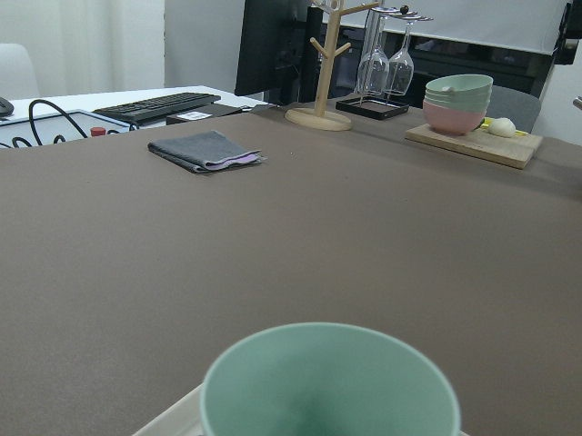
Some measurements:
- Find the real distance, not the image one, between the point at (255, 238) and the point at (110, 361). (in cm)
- 19.0 cm
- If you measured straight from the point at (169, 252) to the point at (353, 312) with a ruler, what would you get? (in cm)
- 16.7 cm
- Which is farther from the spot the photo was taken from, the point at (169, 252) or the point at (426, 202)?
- the point at (426, 202)
